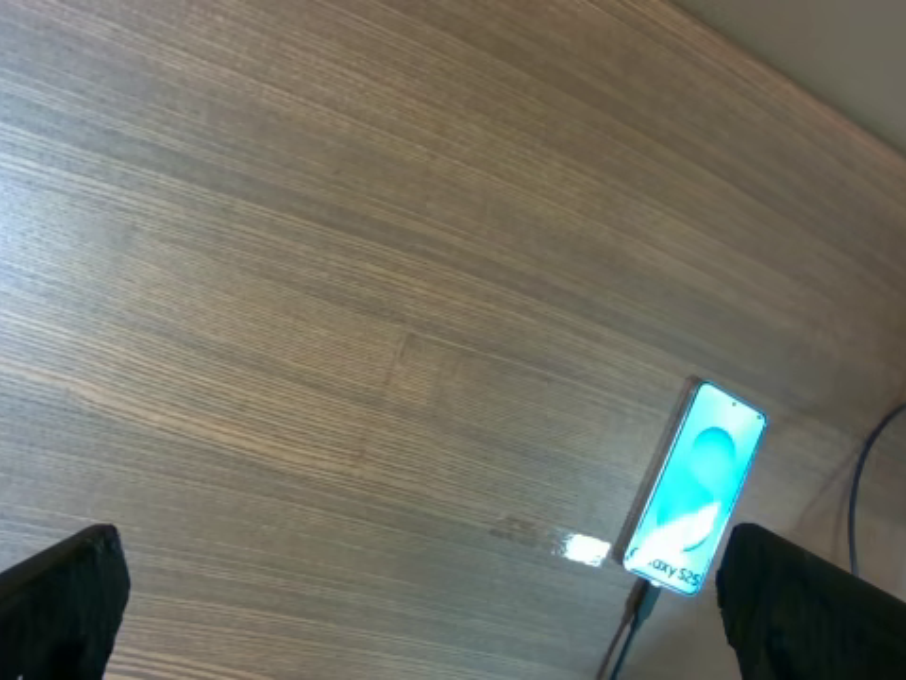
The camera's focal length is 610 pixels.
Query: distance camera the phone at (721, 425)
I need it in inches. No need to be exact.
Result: around 18 in
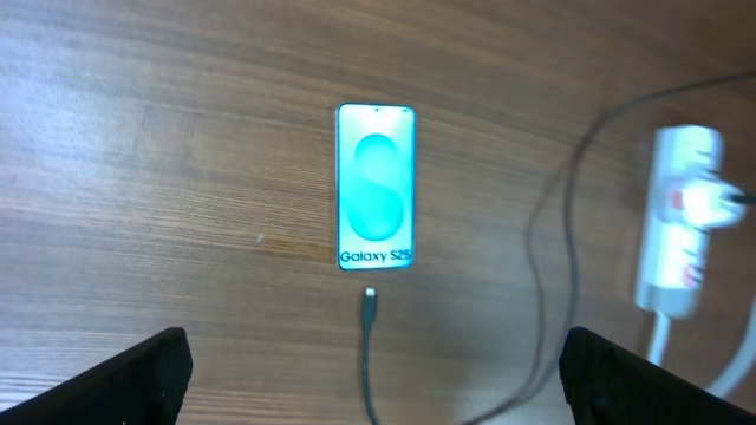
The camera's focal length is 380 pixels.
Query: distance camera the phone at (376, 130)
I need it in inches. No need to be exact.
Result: around 13 in
